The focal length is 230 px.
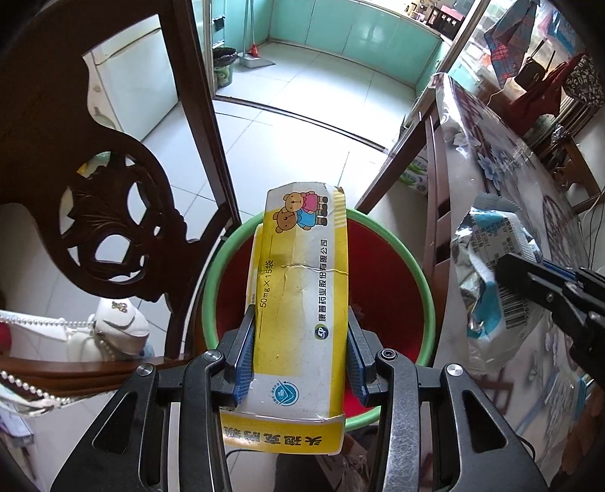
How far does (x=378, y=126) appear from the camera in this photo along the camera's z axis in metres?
1.366

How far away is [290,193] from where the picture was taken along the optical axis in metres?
0.120

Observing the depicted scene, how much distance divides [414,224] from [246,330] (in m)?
1.205

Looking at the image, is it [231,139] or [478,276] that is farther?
[231,139]

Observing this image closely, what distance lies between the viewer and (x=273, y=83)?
1.397 m

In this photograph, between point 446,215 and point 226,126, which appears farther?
point 226,126

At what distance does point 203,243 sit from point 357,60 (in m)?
2.526

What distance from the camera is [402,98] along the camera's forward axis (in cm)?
163.8

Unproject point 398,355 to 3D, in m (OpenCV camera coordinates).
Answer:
(0.037, 0.040, 0.074)

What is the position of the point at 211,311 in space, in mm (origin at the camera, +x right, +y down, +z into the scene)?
(-80, 57, 198)

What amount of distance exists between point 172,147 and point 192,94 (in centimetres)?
107.7

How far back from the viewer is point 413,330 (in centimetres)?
23.1

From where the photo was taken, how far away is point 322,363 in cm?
8.5

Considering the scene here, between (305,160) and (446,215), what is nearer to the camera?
(446,215)

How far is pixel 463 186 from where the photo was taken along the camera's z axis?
23.2cm

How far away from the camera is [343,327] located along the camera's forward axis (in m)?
0.094

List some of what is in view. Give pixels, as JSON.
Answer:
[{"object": "bead strap", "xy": [79, 324]}]

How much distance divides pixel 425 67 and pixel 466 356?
103.53 inches
